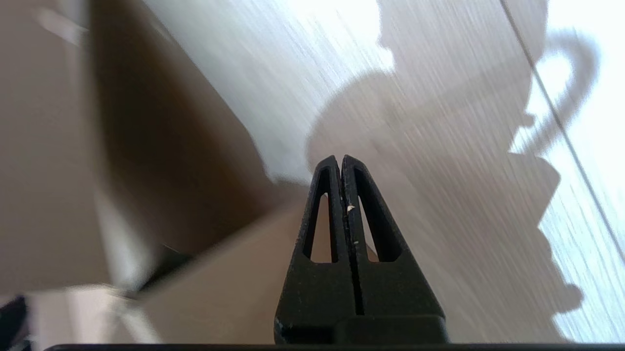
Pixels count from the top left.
* **the spot at (x=423, y=252) camera distance:** 0.178 meters
* **the spot at (x=354, y=150) depth from viewpoint:** 0.179 meters
* **the spot at (x=328, y=146) z distance from camera:** 0.189 meters
* **3D distance between the spot at (x=328, y=146) and the spot at (x=354, y=150):** 0.018 meters
